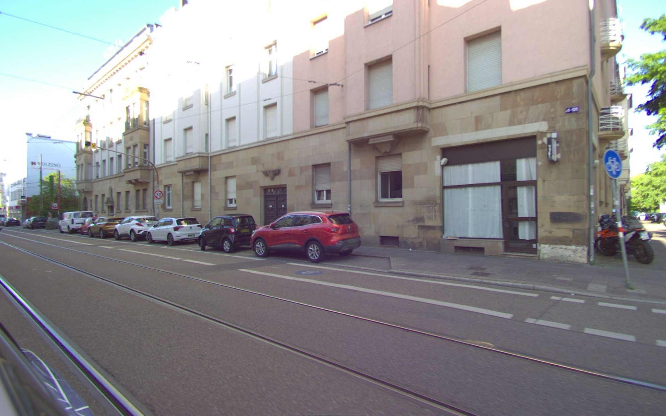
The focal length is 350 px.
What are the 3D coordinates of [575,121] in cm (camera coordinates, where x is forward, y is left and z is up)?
(962, -689, 229)

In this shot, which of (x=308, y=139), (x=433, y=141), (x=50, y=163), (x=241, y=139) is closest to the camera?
(x=433, y=141)

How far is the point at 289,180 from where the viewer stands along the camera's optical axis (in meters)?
17.5

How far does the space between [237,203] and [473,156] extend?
535 inches

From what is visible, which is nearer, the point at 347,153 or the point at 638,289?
the point at 638,289

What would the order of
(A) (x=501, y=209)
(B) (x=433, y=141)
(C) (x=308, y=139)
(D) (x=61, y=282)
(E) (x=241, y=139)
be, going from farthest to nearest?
(E) (x=241, y=139), (C) (x=308, y=139), (B) (x=433, y=141), (A) (x=501, y=209), (D) (x=61, y=282)

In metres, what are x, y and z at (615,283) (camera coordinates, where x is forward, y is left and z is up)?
(7.16, -5.94, -1.55)

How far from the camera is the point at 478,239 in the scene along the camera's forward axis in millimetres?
11565

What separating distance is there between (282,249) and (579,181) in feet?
29.9

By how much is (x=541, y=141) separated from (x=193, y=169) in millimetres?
19745

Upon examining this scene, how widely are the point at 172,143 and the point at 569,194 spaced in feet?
82.8

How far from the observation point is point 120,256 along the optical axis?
13.8 meters

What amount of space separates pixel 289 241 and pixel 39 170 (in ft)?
272

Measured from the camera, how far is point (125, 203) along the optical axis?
108 feet

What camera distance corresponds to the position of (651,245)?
926cm

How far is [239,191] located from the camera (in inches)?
801

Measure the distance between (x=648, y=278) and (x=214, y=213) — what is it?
2036 centimetres

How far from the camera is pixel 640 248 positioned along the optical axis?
9596mm

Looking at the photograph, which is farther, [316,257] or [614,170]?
[316,257]

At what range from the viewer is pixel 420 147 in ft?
41.8

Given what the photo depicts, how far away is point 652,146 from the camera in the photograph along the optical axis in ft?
48.6

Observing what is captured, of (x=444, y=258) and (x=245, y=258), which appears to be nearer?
(x=444, y=258)

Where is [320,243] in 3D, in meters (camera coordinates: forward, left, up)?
(10.81, 0.24, -1.12)
